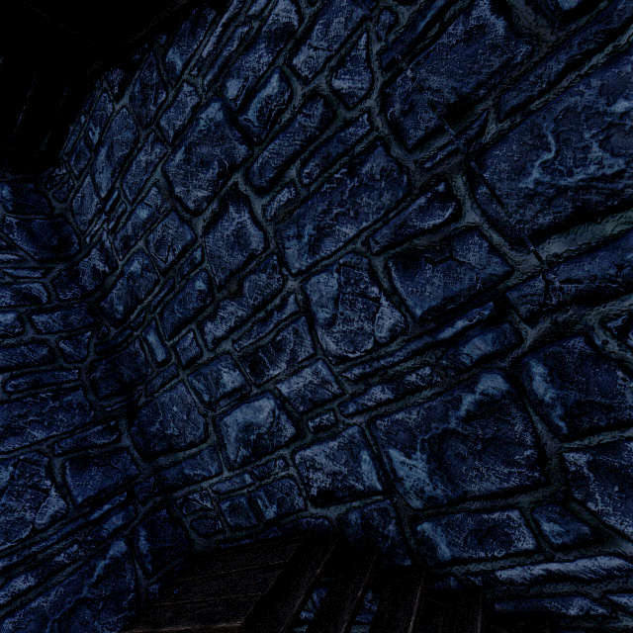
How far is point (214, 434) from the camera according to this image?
3.62 metres

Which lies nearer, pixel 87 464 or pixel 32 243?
pixel 87 464

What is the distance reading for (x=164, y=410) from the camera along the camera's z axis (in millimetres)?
4051

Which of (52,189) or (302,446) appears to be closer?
(302,446)

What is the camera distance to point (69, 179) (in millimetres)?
4598

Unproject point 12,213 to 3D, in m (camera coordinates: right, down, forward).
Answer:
(-4.28, -1.45, 4.45)

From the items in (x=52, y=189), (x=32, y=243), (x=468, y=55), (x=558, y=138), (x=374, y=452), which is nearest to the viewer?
(x=558, y=138)

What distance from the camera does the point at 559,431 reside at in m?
1.99

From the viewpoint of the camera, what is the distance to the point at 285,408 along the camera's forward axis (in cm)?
307

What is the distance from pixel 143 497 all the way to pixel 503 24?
5.52 metres

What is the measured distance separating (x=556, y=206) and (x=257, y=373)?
2.70 meters

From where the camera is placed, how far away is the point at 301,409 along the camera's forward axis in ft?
9.75

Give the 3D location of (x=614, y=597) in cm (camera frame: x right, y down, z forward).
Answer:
(183, 173, 194)

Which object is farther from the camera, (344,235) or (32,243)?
(32,243)

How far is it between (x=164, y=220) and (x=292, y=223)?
178 centimetres

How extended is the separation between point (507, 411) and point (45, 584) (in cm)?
437

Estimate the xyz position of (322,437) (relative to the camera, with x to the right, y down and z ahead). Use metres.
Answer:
(0.06, 1.10, 2.88)

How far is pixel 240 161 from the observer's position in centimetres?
301

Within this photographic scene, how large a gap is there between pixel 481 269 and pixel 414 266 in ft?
1.42

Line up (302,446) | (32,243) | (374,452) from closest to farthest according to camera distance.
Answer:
(374,452) → (302,446) → (32,243)

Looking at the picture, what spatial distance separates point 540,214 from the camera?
1.92m

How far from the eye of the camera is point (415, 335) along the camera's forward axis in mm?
2369

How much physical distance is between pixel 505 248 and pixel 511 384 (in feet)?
2.91
